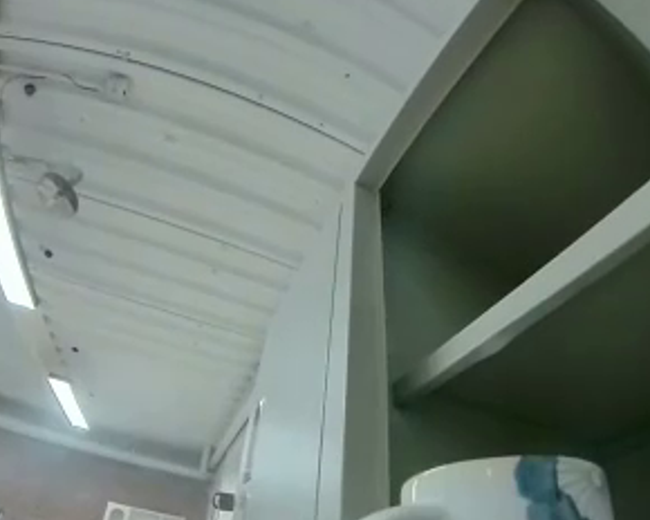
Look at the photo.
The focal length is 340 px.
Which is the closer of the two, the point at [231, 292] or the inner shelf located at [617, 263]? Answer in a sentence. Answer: Measured from the camera, the closer of the point at [231, 292] and the inner shelf located at [617, 263] is the inner shelf located at [617, 263].
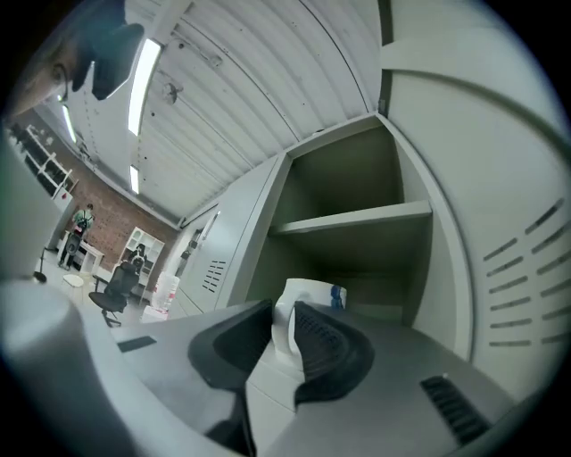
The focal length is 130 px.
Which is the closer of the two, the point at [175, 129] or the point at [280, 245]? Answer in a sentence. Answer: Measured from the camera, the closer of the point at [175, 129] and the point at [280, 245] is the point at [280, 245].
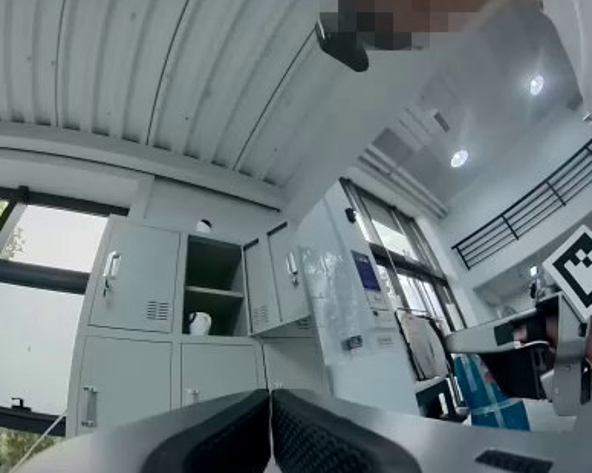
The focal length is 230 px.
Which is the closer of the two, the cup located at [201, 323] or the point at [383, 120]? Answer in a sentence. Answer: Measured from the camera, the closer of the cup located at [201, 323] and the point at [383, 120] is the cup located at [201, 323].
